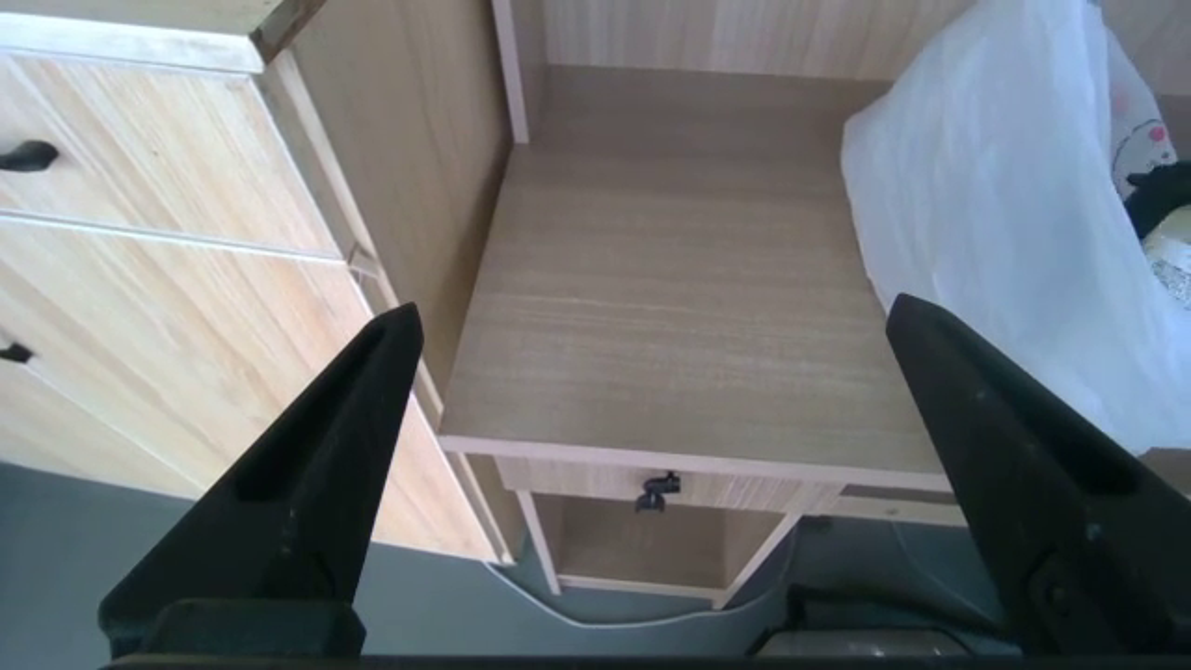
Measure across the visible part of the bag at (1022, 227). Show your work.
Real size ≈ 19.5 cm
Opposite edges: (855, 227), (1134, 227)
Apparent size = 1134 − 855 = 279 px
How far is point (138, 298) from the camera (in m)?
0.48
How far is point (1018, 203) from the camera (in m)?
0.37
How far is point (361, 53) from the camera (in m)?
0.36
